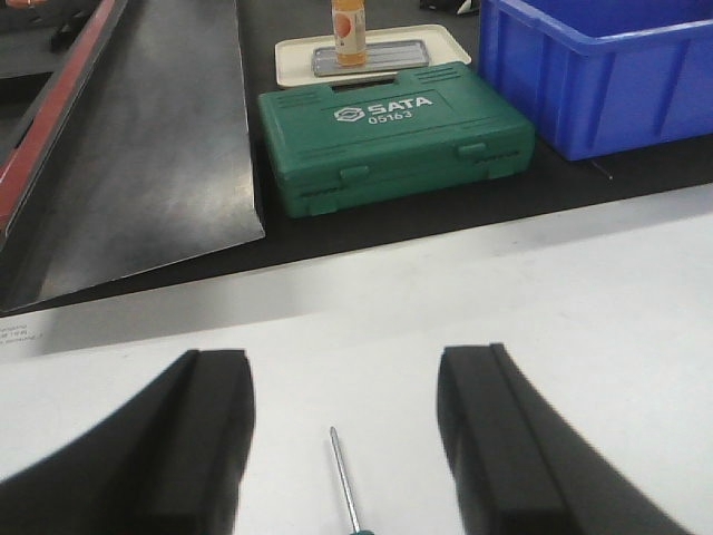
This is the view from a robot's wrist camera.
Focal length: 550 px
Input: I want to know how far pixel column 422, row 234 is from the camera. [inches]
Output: 28.8 inches
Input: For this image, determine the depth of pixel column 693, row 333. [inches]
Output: 22.3 inches
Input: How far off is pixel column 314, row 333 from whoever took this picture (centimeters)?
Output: 61.0 centimeters
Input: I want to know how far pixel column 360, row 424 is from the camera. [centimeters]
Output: 51.6 centimeters
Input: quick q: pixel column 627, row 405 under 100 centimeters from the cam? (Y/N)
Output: Y
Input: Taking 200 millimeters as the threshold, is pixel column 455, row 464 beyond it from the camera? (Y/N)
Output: N
